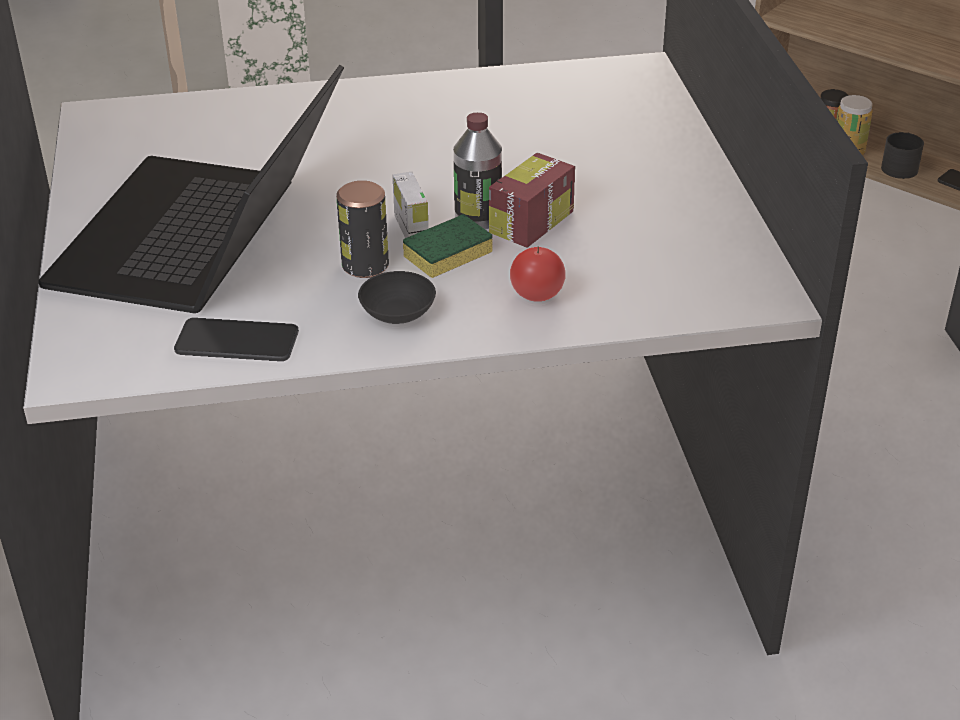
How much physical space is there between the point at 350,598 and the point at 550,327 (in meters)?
0.747

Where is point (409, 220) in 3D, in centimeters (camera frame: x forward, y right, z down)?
(205.4, -9.9, -19.6)

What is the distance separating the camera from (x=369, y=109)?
2.400 m

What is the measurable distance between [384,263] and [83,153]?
0.594 m

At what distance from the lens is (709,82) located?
2318 millimetres

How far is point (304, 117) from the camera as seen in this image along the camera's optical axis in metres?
1.961

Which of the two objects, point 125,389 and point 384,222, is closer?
point 125,389

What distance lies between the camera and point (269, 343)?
189.4 cm

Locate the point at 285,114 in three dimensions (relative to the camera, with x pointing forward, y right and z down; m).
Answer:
(2.389, -0.319, -0.402)

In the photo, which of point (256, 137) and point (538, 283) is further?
point (256, 137)

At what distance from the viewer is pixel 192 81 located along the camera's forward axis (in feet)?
12.797

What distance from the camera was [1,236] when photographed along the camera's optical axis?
2052 millimetres

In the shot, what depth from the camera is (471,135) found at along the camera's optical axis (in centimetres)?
204.3

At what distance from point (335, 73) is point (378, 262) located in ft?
0.924

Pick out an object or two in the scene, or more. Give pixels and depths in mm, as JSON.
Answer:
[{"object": "phone", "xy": [236, 339], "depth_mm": 1901}, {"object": "laptop", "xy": [180, 225], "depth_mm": 2107}]

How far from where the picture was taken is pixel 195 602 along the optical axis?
8.008 feet

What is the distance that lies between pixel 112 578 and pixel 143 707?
0.956 ft

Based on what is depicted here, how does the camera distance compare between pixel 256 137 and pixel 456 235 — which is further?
pixel 256 137
